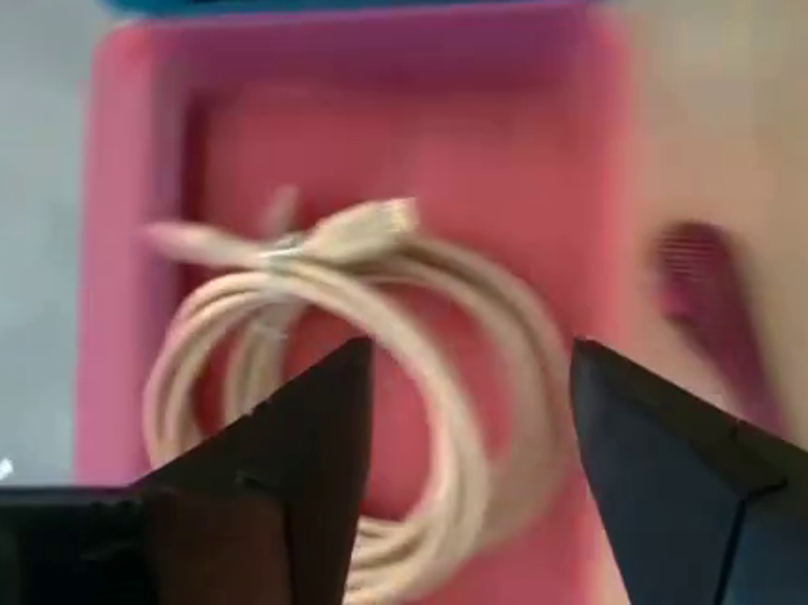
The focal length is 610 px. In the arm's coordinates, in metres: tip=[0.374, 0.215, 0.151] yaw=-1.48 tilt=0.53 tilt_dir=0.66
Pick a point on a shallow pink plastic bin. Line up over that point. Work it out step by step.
Shallow pink plastic bin: at (130, 248)
Where the gripper would land: (552, 350)
Error right in the picture ≈ -0.157 m
Error up in the picture ≈ 0.039 m
Picture right, in the arm's axes = (cos(yaw), sin(yaw)) = (cos(-1.48), sin(-1.48)) = (0.091, -0.996)
Picture up, in the arm's axes = (-sin(yaw), cos(yaw)) = (0.996, 0.091)
Move = error right * picture right + error up * picture up = -0.157 * (0.091, -0.996) + 0.039 * (0.996, 0.091) = (0.025, 0.160) m
New position = tip + move = (0.374, 0.215) + (0.025, 0.160) = (0.399, 0.375) m
Distance to move = sqrt(0.025^2 + 0.160^2) = 0.162 m
Lined up already (within 0.02 m)? 0.162 >= 0.02, so no
